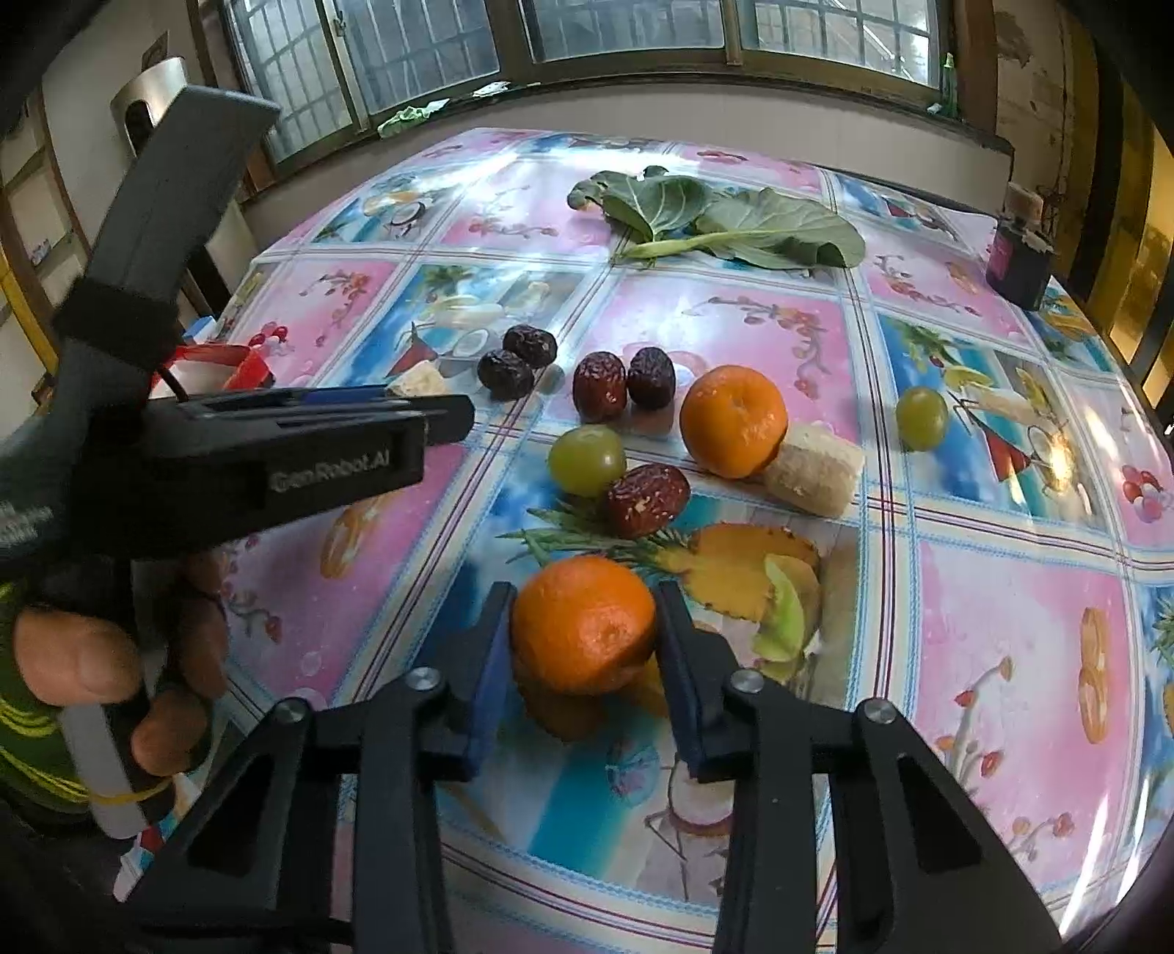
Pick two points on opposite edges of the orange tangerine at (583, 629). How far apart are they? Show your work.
Physical size ≈ 3.5 cm
Endpoints: (583, 555), (583, 696)
Size in pixels = 696 - 555 = 141 px
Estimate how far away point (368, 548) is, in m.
0.156
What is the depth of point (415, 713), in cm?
6.9
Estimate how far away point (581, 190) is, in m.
0.296
